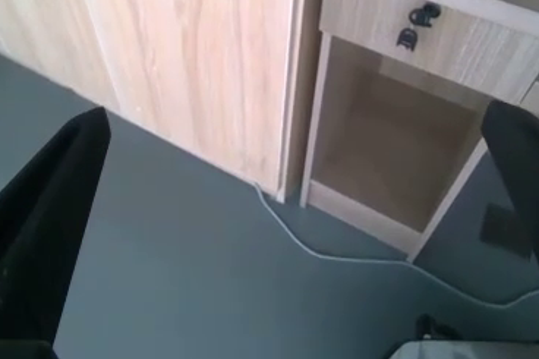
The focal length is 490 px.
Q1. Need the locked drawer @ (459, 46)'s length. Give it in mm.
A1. 286 millimetres.

